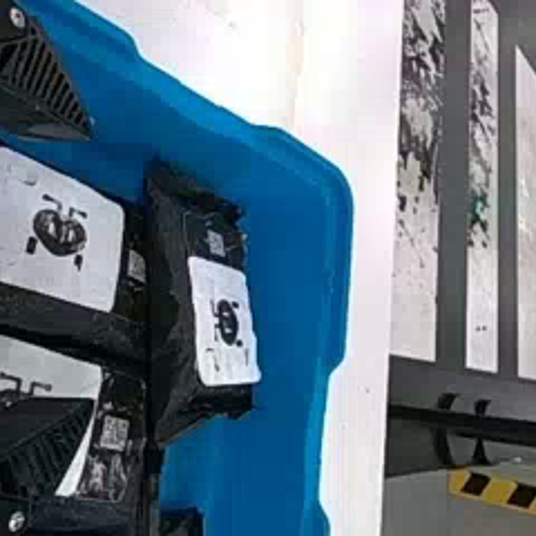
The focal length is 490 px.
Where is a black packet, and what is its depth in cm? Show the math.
Location: (23, 262)
Edges: (6, 326), (38, 164)
Size in the image = √((38 − 6)² + (326 − 164)²) = 165 px
Real size ≈ 7.0 cm
Distance from the camera = focal length × real size ÷ size in the image = 490 × 7.0 ÷ 165 = 20.8 cm
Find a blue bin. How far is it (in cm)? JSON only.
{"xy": [240, 472], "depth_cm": 29.1}
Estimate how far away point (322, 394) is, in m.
0.283
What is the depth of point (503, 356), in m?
2.704
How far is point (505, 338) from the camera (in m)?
2.763
